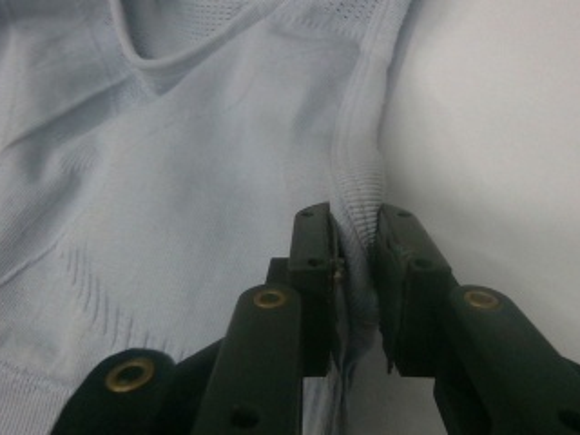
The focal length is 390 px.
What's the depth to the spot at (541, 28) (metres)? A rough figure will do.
0.18
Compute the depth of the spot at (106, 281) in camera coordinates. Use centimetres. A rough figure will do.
17
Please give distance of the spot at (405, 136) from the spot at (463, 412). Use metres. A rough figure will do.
0.13
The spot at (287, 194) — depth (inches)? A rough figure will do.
6
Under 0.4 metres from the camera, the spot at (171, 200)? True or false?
true
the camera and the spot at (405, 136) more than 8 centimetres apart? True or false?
true
